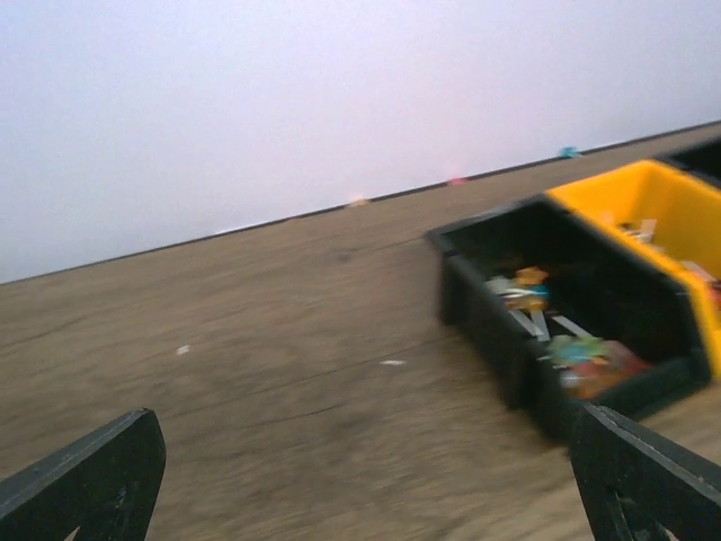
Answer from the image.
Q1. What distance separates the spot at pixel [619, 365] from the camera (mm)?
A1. It's about 324 millimeters away.

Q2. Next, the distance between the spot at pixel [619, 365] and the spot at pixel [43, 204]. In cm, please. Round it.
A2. roughly 56 centimeters

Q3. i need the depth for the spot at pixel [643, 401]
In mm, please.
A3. Approximately 269 millimeters.

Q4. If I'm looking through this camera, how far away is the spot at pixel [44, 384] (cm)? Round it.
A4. Roughly 37 centimeters from the viewpoint.

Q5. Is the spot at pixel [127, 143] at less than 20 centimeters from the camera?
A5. No.

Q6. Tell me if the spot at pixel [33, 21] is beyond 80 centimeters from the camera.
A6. No.

